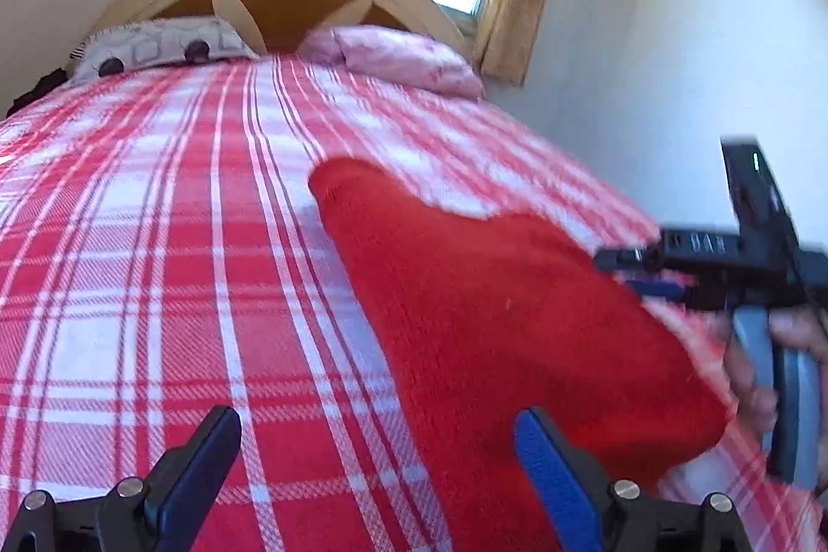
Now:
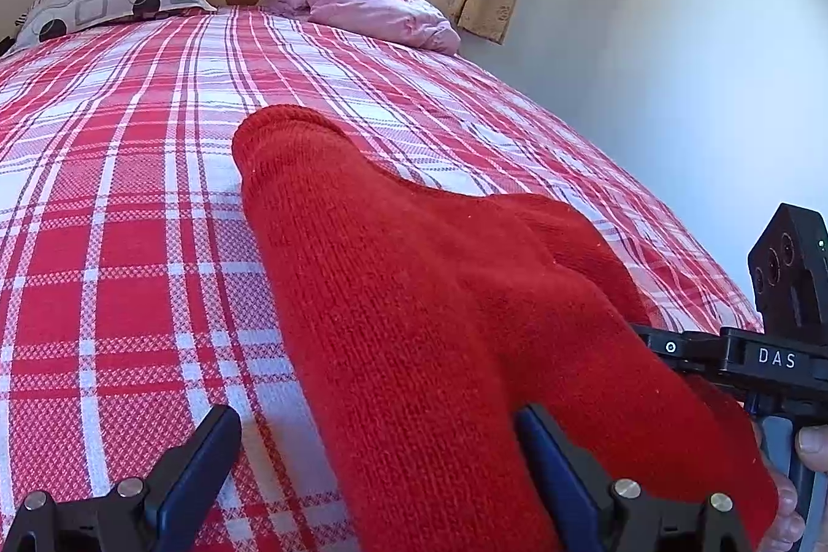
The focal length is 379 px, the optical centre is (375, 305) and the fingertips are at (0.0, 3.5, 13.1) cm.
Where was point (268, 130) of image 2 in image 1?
[331, 172]
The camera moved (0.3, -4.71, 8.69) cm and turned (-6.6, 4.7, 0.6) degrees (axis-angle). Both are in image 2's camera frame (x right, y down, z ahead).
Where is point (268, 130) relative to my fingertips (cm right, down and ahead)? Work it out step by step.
Match in image 1: (331, 172)
Lens distortion: too large to triangulate
Estimated depth ≈ 16.4 cm
Right of the camera ≈ -5.2 cm
Down from the camera ≈ -8.4 cm
Offset = (right, down, depth) - fingertips = (-5.2, -8.4, 16.4) - (0.0, 3.5, 13.1) = (-5.2, -11.9, 3.3) cm
If I closed now, would that point be between the fingertips? no
